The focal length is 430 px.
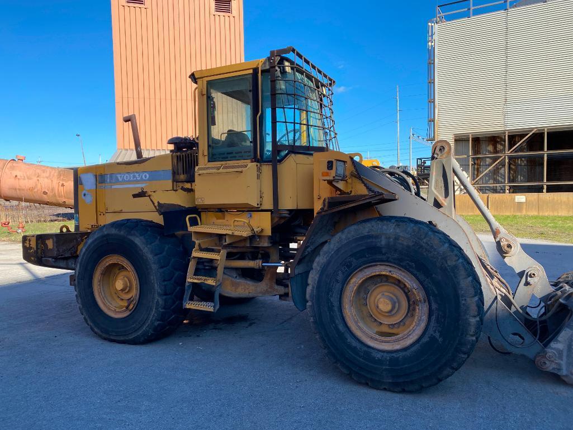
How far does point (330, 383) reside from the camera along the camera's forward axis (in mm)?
3682

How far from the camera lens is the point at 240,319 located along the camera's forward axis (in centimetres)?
589

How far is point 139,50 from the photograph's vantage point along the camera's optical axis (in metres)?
17.0

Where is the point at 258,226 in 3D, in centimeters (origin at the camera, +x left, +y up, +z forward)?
(30, -12, 461)

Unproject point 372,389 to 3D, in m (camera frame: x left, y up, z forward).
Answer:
(-0.71, -1.44, 3.52)

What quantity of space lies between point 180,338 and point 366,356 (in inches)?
100

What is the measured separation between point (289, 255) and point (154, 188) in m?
1.92

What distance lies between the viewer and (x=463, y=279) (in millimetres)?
3215

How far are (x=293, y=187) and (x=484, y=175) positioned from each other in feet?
83.4

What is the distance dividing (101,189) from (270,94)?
3023 millimetres

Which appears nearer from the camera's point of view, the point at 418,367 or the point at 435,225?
the point at 418,367

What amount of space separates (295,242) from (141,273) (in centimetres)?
181

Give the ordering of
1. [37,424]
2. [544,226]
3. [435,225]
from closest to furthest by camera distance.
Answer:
[37,424]
[435,225]
[544,226]

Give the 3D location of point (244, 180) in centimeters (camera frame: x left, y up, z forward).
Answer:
(44, 36, 450)

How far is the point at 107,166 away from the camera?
5.97 meters

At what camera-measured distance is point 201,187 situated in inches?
191

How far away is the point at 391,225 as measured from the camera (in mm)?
3531

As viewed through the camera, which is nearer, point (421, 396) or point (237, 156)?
point (421, 396)

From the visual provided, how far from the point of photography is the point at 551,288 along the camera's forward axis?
425 centimetres

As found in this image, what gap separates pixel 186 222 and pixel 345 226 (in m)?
2.01

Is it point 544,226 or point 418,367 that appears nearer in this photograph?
point 418,367

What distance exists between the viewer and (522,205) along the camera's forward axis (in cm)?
2280

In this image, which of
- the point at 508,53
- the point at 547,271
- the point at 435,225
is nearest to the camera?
the point at 435,225
